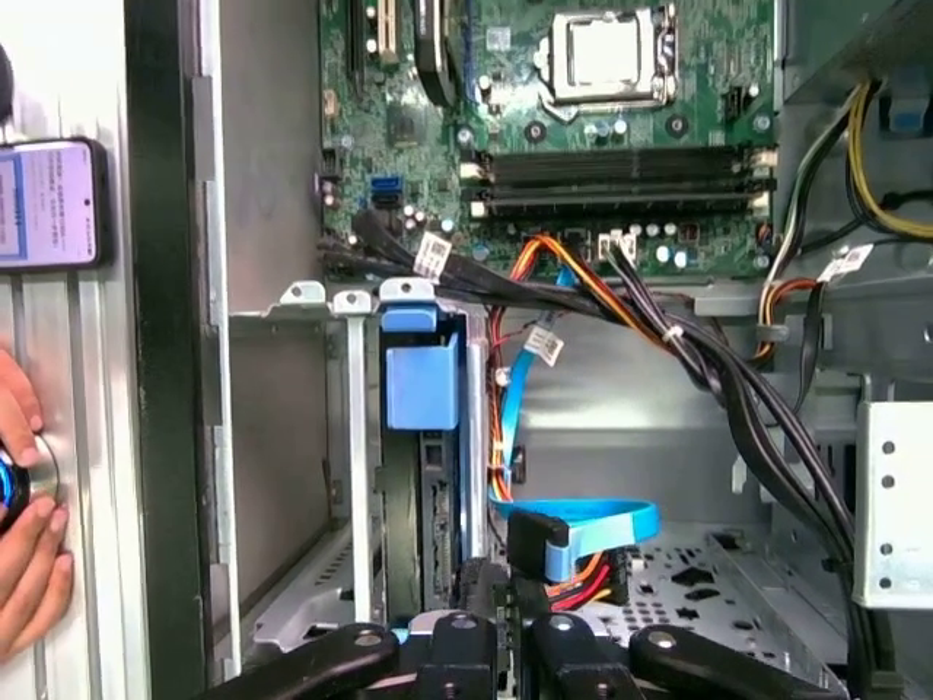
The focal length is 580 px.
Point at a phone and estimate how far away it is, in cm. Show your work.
Pixel: (51, 204)
Opposite edges: (56, 139), (56, 269)
Size in the image = 269 - 139 = 130 px
Physical size: about 7.8 cm
Depth = focal length * physical size / size in the image = 580 * 7.8 / 130 = 34.8 cm
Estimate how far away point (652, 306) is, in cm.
25.9
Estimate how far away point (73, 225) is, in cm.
34.7
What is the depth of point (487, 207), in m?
0.294
